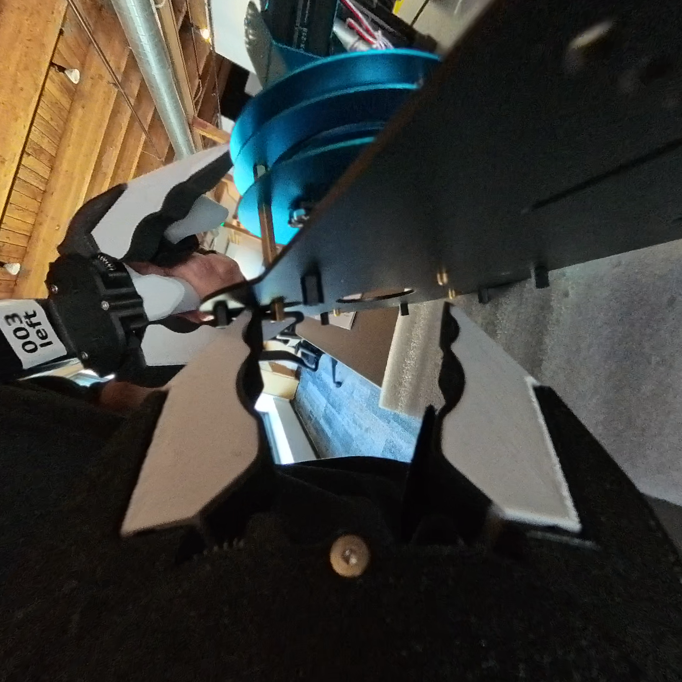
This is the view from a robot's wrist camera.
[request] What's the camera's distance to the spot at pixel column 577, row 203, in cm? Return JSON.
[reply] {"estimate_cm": 6.1}
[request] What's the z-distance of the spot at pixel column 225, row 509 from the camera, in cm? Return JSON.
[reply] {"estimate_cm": 6.6}
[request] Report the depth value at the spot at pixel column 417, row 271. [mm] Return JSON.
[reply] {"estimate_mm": 111}
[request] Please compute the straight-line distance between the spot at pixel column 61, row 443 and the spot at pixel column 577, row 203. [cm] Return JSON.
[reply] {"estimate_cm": 31.8}
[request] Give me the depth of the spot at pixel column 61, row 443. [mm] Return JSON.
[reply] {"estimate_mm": 245}
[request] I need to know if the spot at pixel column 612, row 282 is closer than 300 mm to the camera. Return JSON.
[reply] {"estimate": true}
